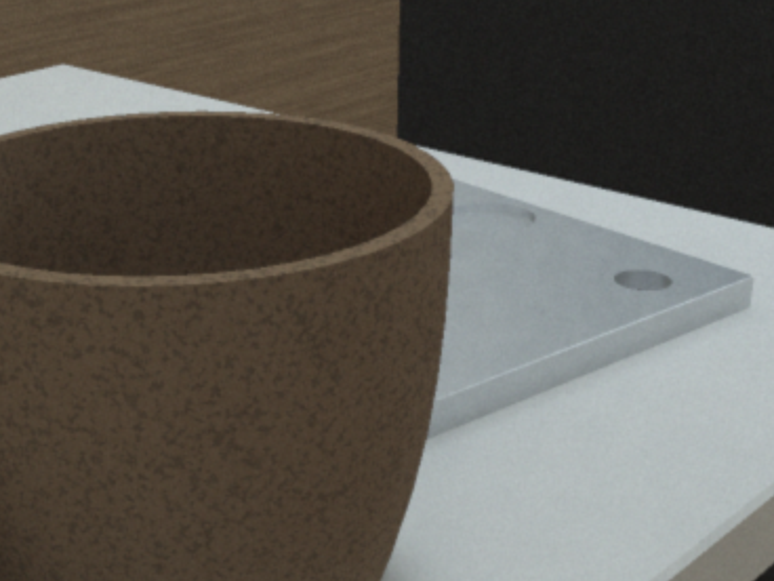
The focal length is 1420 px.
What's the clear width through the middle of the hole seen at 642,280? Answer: 2.0 centimeters
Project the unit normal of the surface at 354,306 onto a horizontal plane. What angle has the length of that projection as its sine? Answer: 90°
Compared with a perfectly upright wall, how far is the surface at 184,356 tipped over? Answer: 1°
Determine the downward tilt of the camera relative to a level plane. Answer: 22°
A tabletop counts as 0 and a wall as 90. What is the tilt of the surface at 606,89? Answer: 90°
